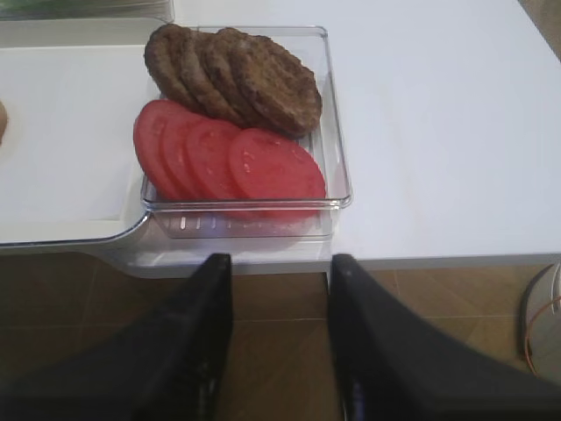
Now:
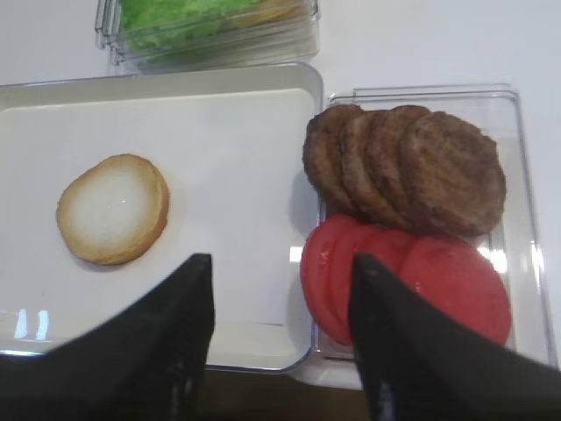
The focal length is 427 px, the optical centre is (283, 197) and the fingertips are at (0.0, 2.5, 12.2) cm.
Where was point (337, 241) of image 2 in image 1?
[170, 118]
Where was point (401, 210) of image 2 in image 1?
[233, 103]
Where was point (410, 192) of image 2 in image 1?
[239, 80]
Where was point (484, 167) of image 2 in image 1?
[303, 87]
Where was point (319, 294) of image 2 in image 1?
[151, 151]
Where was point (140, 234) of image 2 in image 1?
out of view
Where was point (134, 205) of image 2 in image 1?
out of view
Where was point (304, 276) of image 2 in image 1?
[136, 136]
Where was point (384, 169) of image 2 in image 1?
[216, 61]
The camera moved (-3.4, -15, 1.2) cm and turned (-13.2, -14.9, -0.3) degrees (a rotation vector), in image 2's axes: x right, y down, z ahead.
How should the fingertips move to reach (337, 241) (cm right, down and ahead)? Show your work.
In image 1: (170, 118)
Lens distortion: small
Corrected for the turn = (170, 118) rotated by (13.2, 14.9, 0.3) degrees = (281, 14)
Parallax in y = 14 − 241 = -227 px
Pixels from centre = 14 − 197 = -183 px
Depth = (focal length × move down − pixels from centre × move ahead) ÷ parallax = (427 × (-15) − (-183) × 1.2) ÷ (-227) = (-6405 − (-219.6)) ÷ (-227) = -6185.4 ÷ (-227) = 27.2 cm
Right of the camera = (x − centre x) × depth ÷ focal length = (337 − 283) × 27.2 ÷ 427 = 3.4 cm
Down from the camera = (y − centre y) × depth ÷ focal length = (241 − 197) × 27.2 ÷ 427 = 2.8 cm
From the fingertips = (right, down, depth) − fingertips = (3.4, 2.8, 27.2) − (0.0, 2.5, 12.2) = (3.4, 0.3, 15.0) cm
Between the fingers? no
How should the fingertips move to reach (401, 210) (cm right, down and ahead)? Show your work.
In image 1: (233, 103)
Lens distortion: small
Corrected for the turn = (233, 103) rotated by (13.2, 14.9, 0.3) degrees = (347, -9)
Parallax in y = -9 − 210 = -219 px
Pixels from centre = -9 − 197 = -206 px
Depth = (focal length × move down − pixels from centre × move ahead) ÷ parallax = (427 × (-15) − (-206) × 1.2) ÷ (-219) = (-6405 − (-247.2)) ÷ (-219) = -6157.8 ÷ (-219) = 28.1 cm
Right of the camera = (x − centre x) × depth ÷ focal length = (401 − 283) × 28.1 ÷ 427 = 7.8 cm
Down from the camera = (y − centre y) × depth ÷ focal length = (210 − 197) × 28.1 ÷ 427 = 0.9 cm
From the fingertips = (right, down, depth) − fingertips = (7.8, 0.9, 28.1) − (0.0, 2.5, 12.2) = (7.8, -1.6, 15.9) cm
Between the fingers? no
